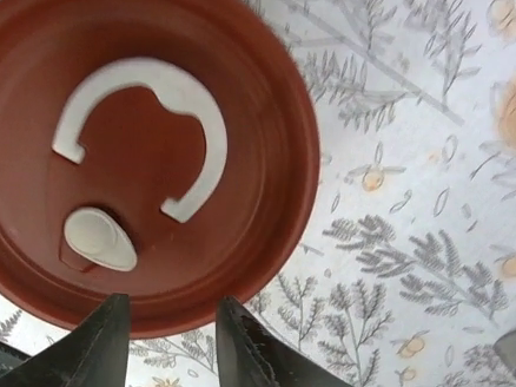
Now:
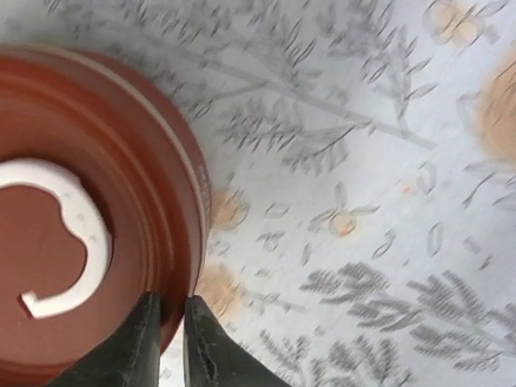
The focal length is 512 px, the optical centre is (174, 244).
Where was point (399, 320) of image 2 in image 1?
[395, 268]
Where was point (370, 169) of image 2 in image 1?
[408, 134]
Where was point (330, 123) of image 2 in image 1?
[387, 87]
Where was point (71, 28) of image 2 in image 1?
out of view
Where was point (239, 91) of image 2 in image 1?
[318, 41]
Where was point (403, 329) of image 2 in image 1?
[395, 276]
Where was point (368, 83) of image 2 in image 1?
[428, 57]
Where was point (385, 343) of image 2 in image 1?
[378, 288]
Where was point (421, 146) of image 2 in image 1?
[453, 121]
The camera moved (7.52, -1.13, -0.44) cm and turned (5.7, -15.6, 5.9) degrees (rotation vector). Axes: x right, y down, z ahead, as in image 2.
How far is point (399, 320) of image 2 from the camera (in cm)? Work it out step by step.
In image 1: (395, 268)
Lens distortion: small
With the camera's turn undone = (395, 268) rotated by (-5.7, 15.6, -5.9) degrees = (595, 293)
Shift in x = 595 − 399 = 196 px
Pixels from centre = 595 − 174 = 421 px
Depth = (focal length × move right − pixels from centre × move ahead) ÷ shift = (512 × 7.52 − 421 × (-0.44)) ÷ 196 = (3850.24 − (-185.24)) ÷ 196 = 4035.48 ÷ 196 = 20.6 cm
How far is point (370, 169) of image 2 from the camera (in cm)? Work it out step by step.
In image 1: (408, 134)
Lens distortion: small
With the camera's turn undone = (408, 134) rotated by (-5.7, 15.6, -5.9) degrees = (585, 136)
Shift in x = 585 − 370 = 215 px
Pixels from centre = 585 − 174 = 411 px
Depth = (focal length × move right − pixels from centre × move ahead) ÷ shift = (512 × 7.52 − 411 × (-0.44)) ÷ 215 = (3850.24 − (-180.84)) ÷ 215 = 4031.08 ÷ 215 = 18.7 cm
